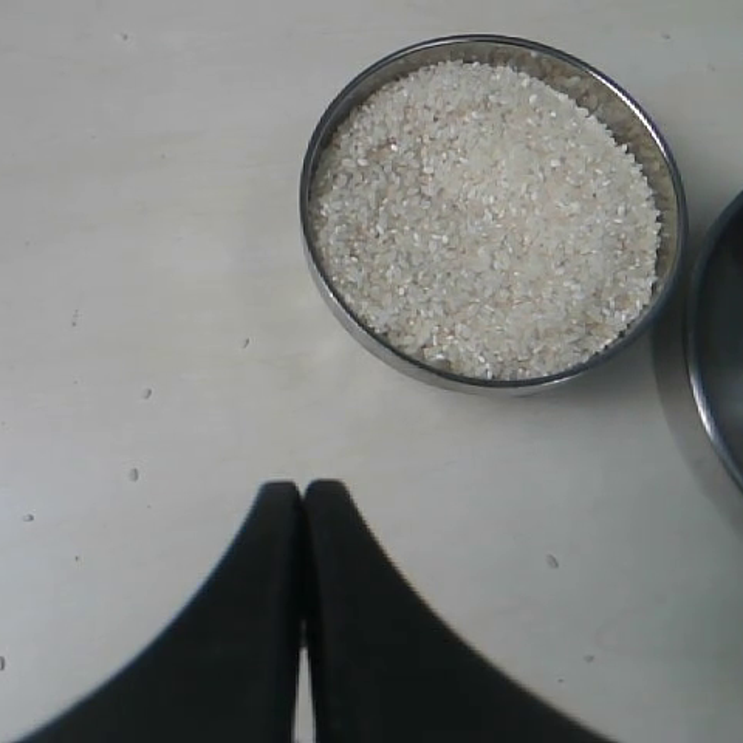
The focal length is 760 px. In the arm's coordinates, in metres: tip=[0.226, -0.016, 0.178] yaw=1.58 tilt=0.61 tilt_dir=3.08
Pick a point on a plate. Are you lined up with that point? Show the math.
Plate: at (737, 356)
Going straight down, the gripper lands at: (273, 535)
Gap right in the picture ≈ 0.191 m
Gap up in the picture ≈ 0.073 m
Picture right, in the arm's axes = (cos(yaw), sin(yaw)) = (cos(1.58), sin(1.58)) = (-0.009, 1.000)
Picture up, in the arm's axes = (-sin(yaw), cos(yaw)) = (-1.000, -0.009)
Move = gap right × picture right + gap up × picture up = 0.191 × (-0.009, 1.000) + 0.073 × (-1.000, -0.009) = (-0.075, 0.190) m
Target = tip + move = (0.226, -0.016) + (-0.075, 0.190) = (0.151, 0.174) m
Distance to move = √((-0.075)² + 0.190²) = 0.204 m
Lined up (within 0.02 m)? 0.204 ≥ 0.02, so no
